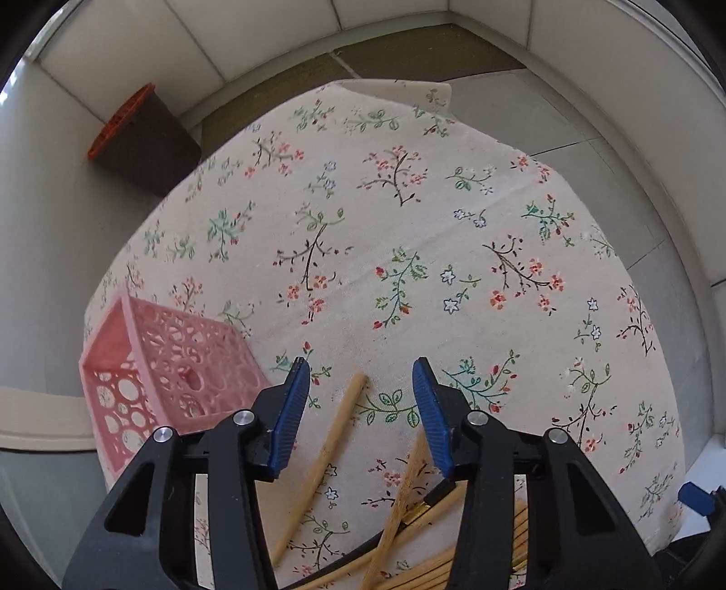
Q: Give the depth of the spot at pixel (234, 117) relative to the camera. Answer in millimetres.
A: 659
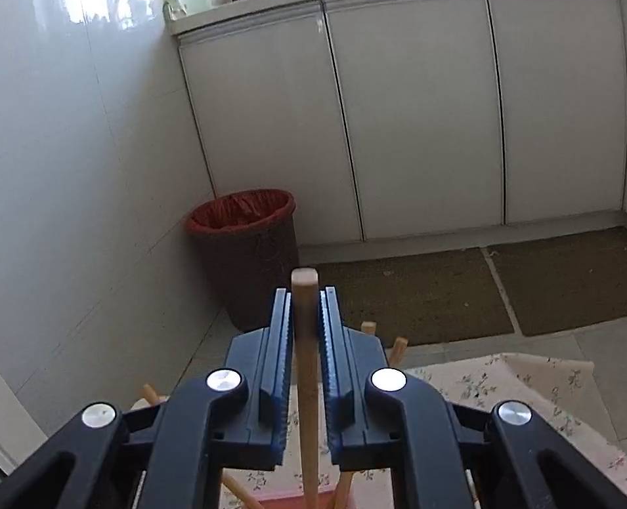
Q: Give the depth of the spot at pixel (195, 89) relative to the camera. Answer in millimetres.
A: 972
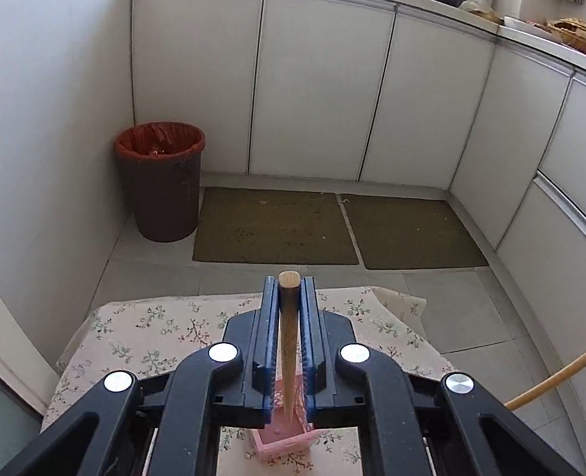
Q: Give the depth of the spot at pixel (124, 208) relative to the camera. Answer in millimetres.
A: 988
